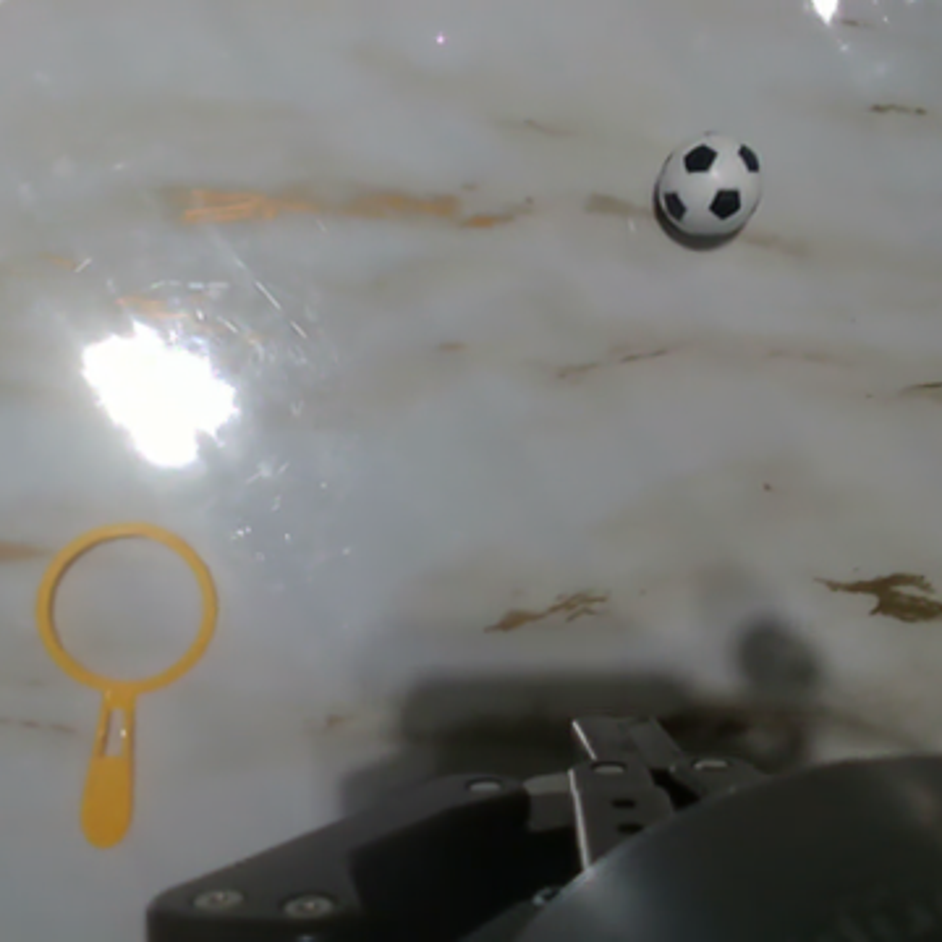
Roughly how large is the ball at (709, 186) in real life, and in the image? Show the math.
Actual span ≈ 3.4 cm
Edge pixels: (686, 233), (733, 140)
Apparent span = √((733 − 686)² + (233 − 140)²) = 104 px
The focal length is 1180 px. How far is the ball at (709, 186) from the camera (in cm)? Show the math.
Distance = focal length × actual span ÷ apparent span = 1180 × 3.4 ÷ 104 = 38.6 cm
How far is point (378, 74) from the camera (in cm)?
42.7
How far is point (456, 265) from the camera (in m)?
0.428
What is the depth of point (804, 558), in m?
0.438
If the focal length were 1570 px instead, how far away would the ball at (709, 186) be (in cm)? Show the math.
Distance = focal length × actual span ÷ apparent span = 1570 × 3.4 ÷ 104 = 51.3 cm
